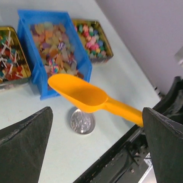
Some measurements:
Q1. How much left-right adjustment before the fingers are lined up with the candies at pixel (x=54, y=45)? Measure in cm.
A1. 13.1 to the left

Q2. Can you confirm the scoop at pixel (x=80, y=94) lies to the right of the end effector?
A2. no

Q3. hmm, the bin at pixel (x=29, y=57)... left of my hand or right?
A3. left

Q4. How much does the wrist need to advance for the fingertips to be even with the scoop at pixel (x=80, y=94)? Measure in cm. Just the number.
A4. 12.3

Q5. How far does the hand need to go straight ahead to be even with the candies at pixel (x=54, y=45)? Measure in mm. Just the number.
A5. 341

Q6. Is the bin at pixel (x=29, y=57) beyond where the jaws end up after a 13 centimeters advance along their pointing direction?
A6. yes

